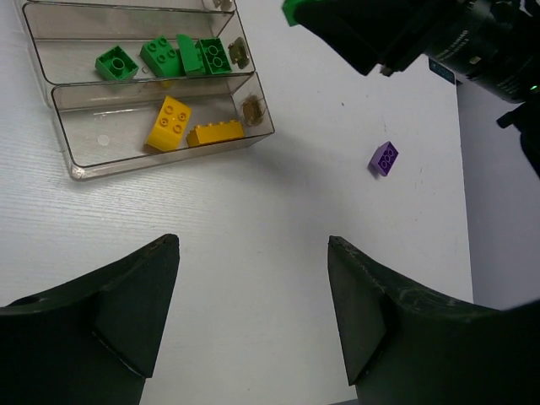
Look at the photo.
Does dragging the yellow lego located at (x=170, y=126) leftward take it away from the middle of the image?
Yes.

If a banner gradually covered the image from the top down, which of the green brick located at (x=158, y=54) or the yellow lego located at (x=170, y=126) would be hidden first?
The green brick.

